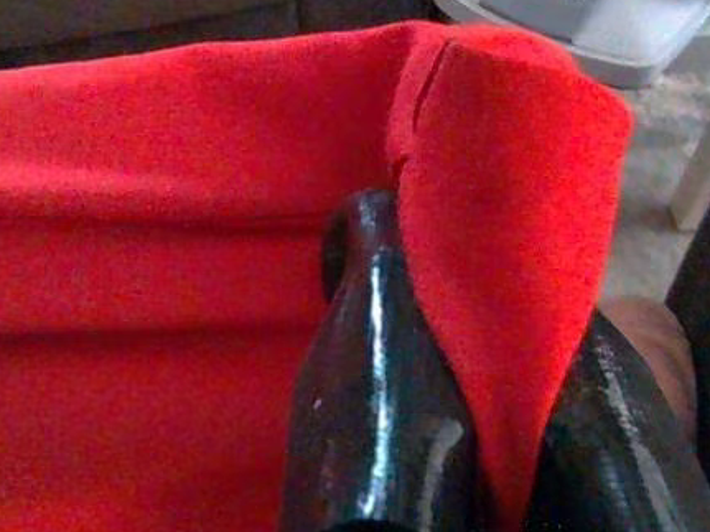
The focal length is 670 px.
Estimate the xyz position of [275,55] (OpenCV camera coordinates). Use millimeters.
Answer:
(-13, -34, 104)

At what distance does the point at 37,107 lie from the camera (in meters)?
0.107

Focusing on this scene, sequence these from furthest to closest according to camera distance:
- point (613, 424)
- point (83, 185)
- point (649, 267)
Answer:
point (649, 267), point (83, 185), point (613, 424)

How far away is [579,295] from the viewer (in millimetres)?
59

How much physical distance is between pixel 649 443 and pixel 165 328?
73 millimetres

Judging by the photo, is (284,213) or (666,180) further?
(666,180)

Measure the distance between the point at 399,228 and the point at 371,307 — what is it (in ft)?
0.038

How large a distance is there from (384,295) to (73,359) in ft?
0.225

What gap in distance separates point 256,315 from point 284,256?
1.0cm

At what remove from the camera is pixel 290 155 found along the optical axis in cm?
10.2

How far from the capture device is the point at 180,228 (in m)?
0.103

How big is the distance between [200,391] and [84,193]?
35 mm

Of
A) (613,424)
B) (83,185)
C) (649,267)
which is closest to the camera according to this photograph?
(613,424)

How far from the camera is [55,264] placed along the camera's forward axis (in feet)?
0.339

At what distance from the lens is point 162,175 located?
0.101 metres

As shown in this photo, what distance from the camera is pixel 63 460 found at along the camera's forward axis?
11.2cm

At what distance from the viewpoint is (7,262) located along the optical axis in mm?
104

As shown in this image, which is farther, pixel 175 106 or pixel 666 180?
pixel 666 180

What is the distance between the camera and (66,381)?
0.109 meters

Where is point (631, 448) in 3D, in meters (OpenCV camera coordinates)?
(0.022, 0.014, 0.053)

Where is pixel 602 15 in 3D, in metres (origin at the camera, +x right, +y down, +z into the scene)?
(0.199, -0.202, 0.514)

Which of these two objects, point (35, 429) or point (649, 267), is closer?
point (35, 429)

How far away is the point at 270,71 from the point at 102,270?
0.041 metres
